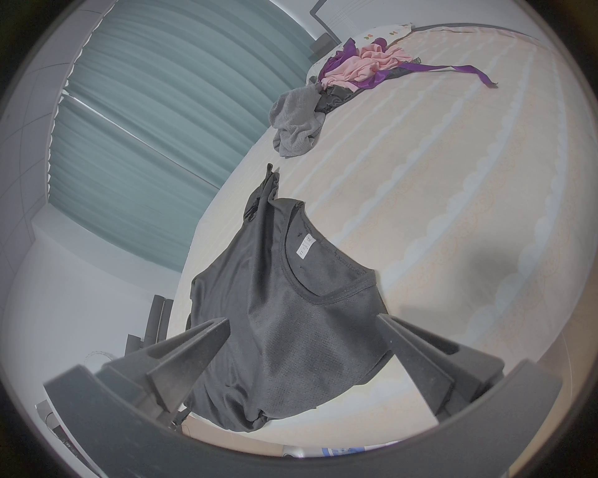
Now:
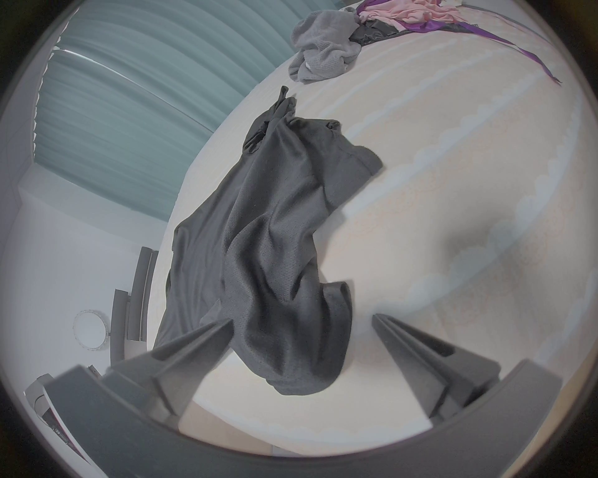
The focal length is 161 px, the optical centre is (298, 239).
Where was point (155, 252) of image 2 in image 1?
[168, 300]
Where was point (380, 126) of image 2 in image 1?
[326, 205]
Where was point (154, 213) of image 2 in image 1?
[165, 263]
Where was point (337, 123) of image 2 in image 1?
[302, 203]
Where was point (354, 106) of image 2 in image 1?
[313, 186]
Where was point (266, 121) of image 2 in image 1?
[258, 198]
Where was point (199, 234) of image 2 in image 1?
[214, 285]
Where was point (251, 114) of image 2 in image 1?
[248, 181]
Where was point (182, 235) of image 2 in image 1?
[199, 285]
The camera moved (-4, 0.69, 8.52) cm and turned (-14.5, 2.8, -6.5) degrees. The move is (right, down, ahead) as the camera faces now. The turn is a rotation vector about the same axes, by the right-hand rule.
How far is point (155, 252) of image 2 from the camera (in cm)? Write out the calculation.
In image 1: (168, 300)
Lens distortion: too large to triangulate
Depth by eye ≈ 175.7 cm
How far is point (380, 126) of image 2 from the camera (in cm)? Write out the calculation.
In image 1: (326, 205)
Lens distortion: too large to triangulate
Depth by eye ≈ 12.4 cm
